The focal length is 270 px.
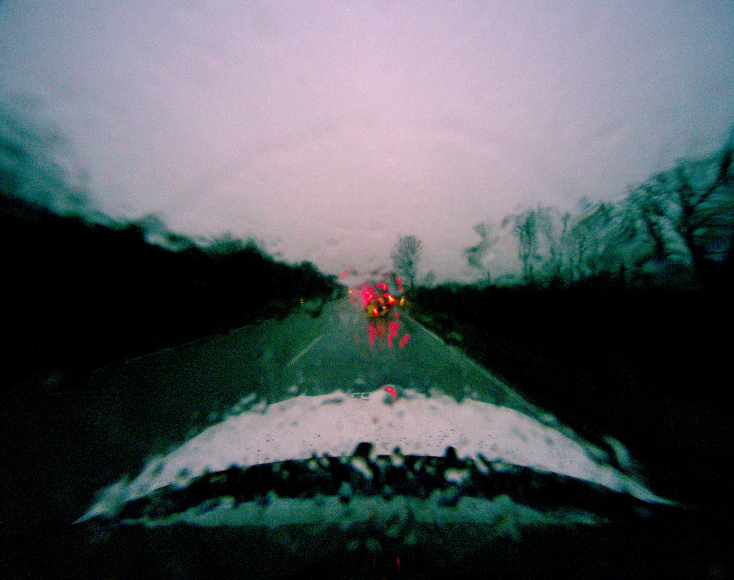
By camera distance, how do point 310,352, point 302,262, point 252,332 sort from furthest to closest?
point 302,262 → point 252,332 → point 310,352

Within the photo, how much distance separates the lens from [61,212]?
9.95m

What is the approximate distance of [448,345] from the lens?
24.9 ft

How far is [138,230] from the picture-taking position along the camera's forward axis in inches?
590

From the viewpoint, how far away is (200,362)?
610cm

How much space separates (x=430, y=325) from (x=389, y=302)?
4957 mm

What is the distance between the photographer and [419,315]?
16065mm

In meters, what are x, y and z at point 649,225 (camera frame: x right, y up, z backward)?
(34.53, 7.79, -34.15)

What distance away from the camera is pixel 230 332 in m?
10.8

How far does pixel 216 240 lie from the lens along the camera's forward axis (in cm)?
2423

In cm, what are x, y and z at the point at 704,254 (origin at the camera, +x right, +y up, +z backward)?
(3861, 388, -3195)

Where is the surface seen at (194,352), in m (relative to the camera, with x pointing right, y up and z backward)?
(-4.56, -1.64, -7.07)

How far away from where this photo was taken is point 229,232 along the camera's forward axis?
2431 centimetres

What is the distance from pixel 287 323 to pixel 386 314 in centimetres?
587

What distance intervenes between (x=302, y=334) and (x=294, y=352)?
9.12ft

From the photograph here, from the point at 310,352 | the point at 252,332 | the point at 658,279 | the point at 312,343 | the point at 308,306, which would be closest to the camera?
the point at 310,352

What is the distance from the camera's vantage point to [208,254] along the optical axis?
1767 cm

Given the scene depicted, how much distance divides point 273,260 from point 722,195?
44656 millimetres

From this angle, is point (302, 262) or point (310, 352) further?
point (302, 262)

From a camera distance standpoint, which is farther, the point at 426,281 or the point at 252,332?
the point at 426,281

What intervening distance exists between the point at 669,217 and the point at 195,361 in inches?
2162

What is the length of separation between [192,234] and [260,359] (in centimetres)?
1659
